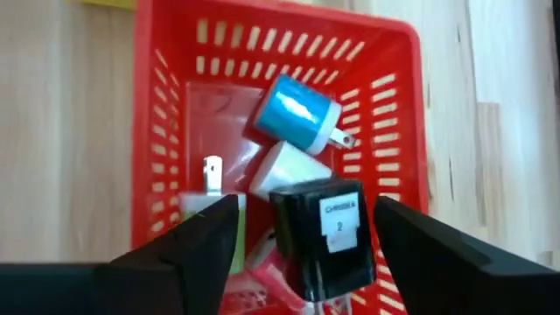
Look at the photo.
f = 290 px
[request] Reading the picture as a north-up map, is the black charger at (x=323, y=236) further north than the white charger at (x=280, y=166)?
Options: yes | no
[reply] no
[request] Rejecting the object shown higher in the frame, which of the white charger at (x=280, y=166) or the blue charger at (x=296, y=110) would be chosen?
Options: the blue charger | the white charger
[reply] the white charger
